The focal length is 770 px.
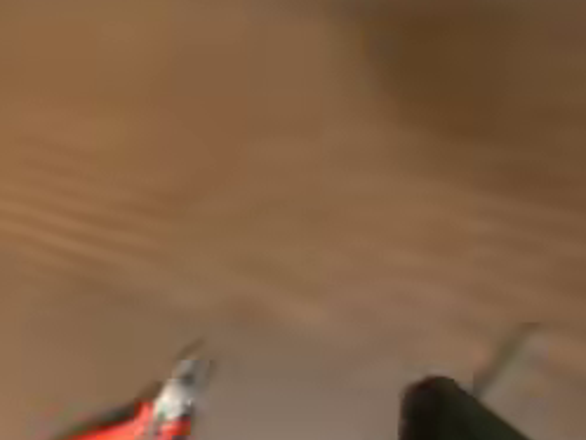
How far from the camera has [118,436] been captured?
0.34 metres

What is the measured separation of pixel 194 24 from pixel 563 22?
0.17 metres

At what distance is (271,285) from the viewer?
1.129ft

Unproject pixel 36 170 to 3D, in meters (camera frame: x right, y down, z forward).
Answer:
(-0.129, -0.024, 0.369)

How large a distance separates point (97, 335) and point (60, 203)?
0.07 m

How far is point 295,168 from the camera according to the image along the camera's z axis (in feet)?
1.15

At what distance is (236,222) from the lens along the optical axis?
351mm

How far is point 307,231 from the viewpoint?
0.35 m

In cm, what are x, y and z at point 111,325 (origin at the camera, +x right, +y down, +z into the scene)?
(-8.4, 4.9, 35.2)

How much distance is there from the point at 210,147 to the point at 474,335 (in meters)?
0.14

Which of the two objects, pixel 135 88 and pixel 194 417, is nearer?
pixel 194 417

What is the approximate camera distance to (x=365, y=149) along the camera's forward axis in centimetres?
34.8

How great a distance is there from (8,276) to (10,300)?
0.01m

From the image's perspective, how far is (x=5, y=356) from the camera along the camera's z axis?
0.36 metres

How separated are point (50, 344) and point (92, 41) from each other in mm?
152

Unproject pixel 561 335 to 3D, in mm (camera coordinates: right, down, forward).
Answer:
(103, 44, 325)

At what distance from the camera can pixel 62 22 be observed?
0.38 metres

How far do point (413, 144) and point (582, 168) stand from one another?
2.67 inches

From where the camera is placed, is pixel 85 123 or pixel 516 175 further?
pixel 85 123

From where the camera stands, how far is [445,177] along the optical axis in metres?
0.34
